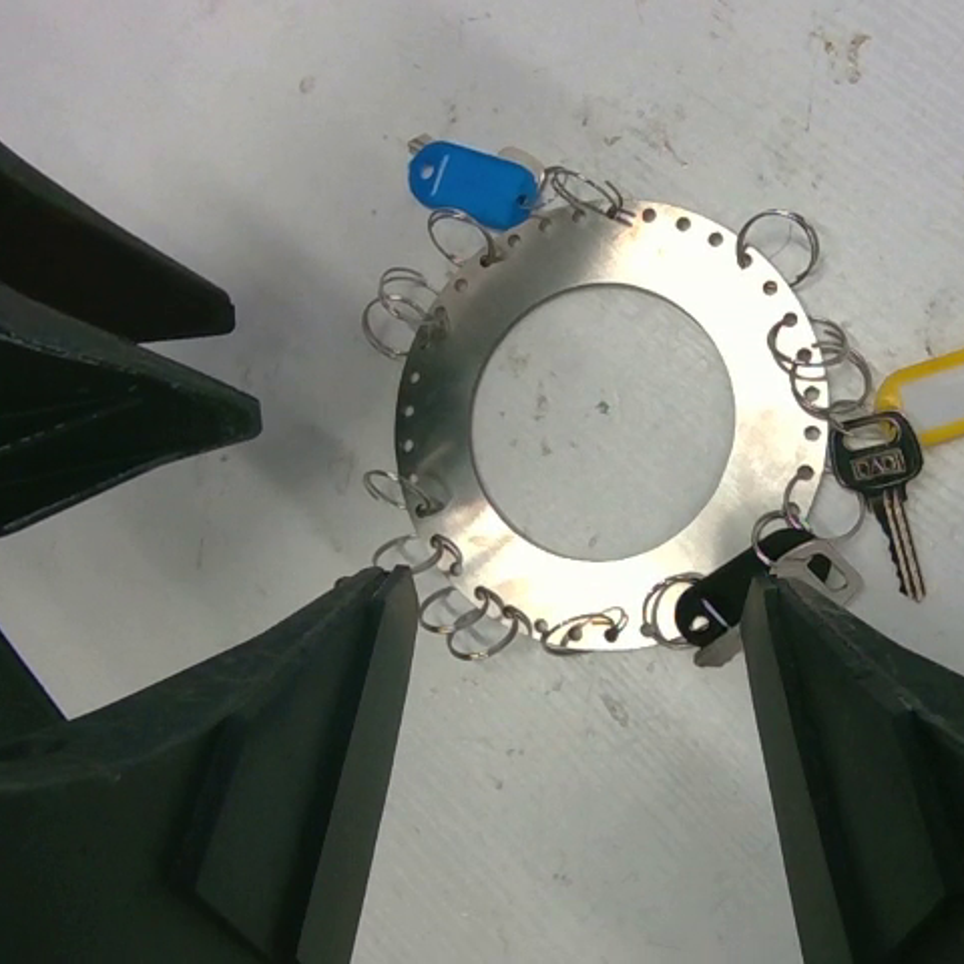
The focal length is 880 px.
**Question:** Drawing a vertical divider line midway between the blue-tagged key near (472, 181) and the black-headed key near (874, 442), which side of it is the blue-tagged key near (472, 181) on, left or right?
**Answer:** left

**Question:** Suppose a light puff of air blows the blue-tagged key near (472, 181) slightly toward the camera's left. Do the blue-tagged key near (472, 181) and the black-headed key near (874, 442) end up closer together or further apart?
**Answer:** further apart

